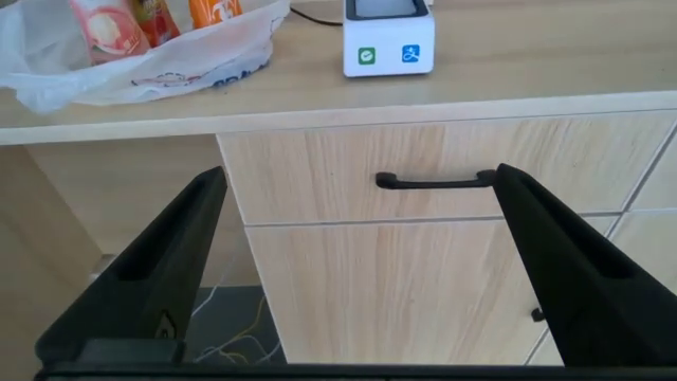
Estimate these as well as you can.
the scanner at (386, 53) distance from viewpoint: 14.4 in
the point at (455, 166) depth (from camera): 15.1 in
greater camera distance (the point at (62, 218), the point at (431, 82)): The point at (62, 218)
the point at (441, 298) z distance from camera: 21.8 in
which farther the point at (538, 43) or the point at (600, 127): The point at (538, 43)
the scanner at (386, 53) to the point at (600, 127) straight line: 9.2 in
